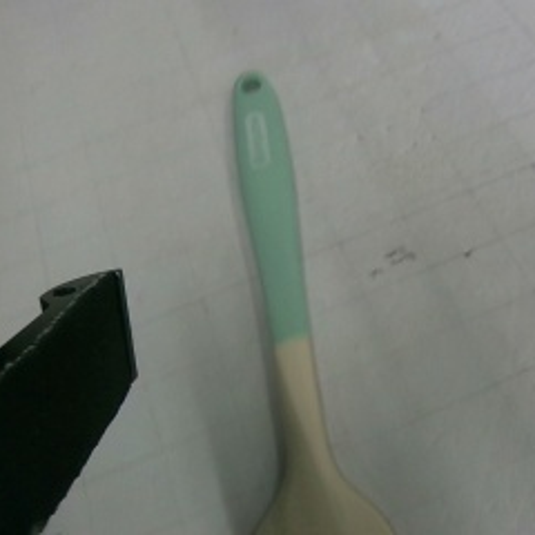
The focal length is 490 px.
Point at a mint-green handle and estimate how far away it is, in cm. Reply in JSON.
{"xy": [266, 168], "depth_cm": 17.2}
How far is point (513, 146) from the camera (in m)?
0.165
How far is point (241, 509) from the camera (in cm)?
12.9
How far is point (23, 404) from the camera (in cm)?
6.4
